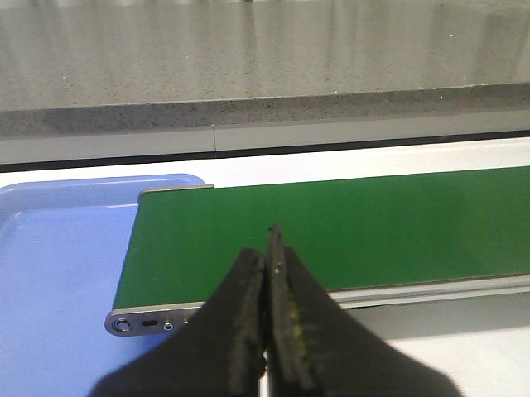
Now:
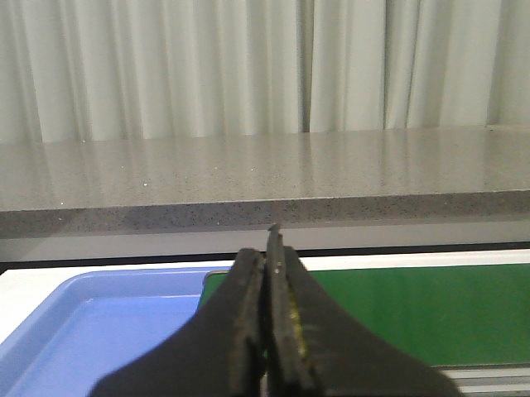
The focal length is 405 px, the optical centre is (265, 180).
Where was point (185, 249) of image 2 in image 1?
[118, 152]
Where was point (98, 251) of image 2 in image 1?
[21, 156]
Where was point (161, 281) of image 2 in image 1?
[94, 192]
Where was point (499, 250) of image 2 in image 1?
[430, 144]
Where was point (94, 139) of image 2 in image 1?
[0, 7]
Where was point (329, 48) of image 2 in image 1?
out of view
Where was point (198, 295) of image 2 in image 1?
[135, 204]
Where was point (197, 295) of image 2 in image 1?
[134, 204]
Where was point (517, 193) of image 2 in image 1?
[455, 90]
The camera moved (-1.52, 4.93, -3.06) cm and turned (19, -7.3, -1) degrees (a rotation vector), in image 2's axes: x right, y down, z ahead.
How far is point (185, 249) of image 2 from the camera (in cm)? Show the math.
Same point in image 1: (118, 152)
Lens distortion: small
Corrected for the turn = (118, 152) rotated by (-19, 7.3, 1) degrees = (170, 285)
Shift in y = 285 - 249 = 36 px
Pixels from centre = 285 - 180 = 105 px
Depth = (focal length × move down - pixels from centre × move ahead) / shift = (405 × 4.93 - 105 × (-3.06)) / 36 = (1996.65 - (-321.3)) / 36 = 2317.95 / 36 = 64.4 cm
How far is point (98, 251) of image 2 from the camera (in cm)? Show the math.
Same point in image 1: (21, 156)
Lens distortion: small
Corrected for the turn = (21, 156) rotated by (-19, 7.3, 1) degrees = (80, 287)
Shift in y = 287 - 251 = 36 px
Pixels from centre = 287 - 180 = 107 px
Depth = (focal length × move down - pixels from centre × move ahead) / shift = (405 × 4.93 - 107 × (-3.06)) / 36 = (1996.65 - (-327.42)) / 36 = 2324.07 / 36 = 64.6 cm
